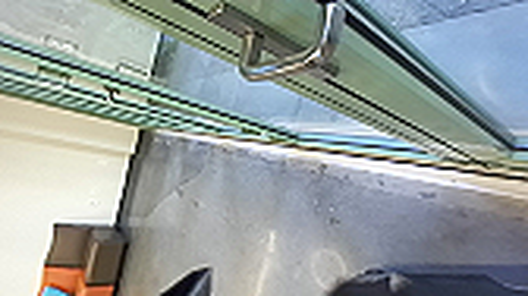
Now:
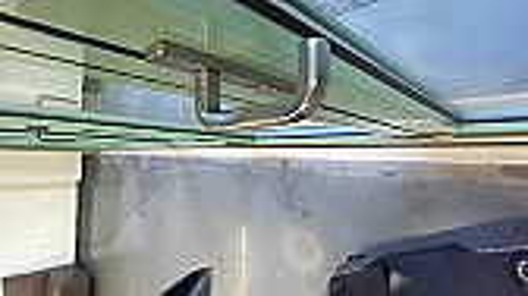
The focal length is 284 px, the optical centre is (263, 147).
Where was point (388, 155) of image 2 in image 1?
[430, 177]
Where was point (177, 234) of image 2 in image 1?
[208, 217]
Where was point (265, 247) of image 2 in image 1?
[288, 245]
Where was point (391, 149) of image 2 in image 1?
[436, 171]
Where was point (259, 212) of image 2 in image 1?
[288, 211]
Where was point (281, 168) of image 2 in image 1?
[318, 172]
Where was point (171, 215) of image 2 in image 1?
[206, 199]
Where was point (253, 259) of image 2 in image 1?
[273, 255]
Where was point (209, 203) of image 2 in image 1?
[242, 193]
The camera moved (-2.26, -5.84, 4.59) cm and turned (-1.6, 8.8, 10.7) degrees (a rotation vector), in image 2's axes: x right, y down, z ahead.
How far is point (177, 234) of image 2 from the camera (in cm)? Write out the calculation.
Match in image 1: (208, 217)
Lens distortion: small
Without the rotation = (208, 217) rotated by (1.6, -8.8, -10.7) degrees = (176, 225)
Disparity in y = 225 - 234 = -9 px, too small to triangulate
Estimated depth ≈ 224.5 cm
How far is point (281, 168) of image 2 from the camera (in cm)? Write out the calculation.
Match in image 1: (318, 172)
Lens distortion: small
Without the rotation = (318, 172) rotated by (1.6, -8.8, -10.7) degrees = (277, 157)
Disparity in y = 157 - 168 = -11 px
Pixels from centre = 157 - 147 = 10 px
Depth = (focal length * move down - pixels from centre * move ahead) / disparity = (284 * (-5.84) - 10 * 4.59) / (-11) = (-1658.56 - 45.9) / (-11) = -1704.46 / (-11) = 155.0 cm
